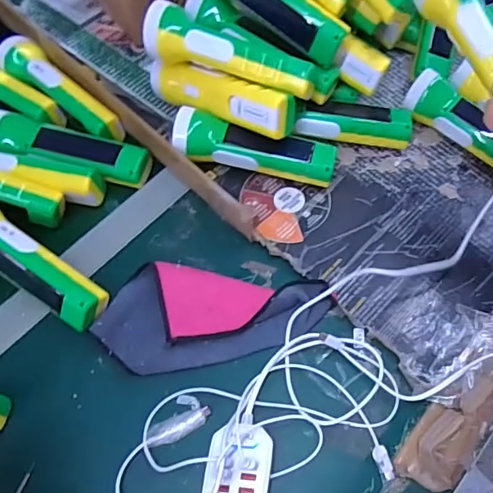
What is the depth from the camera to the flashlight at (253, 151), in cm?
48.6
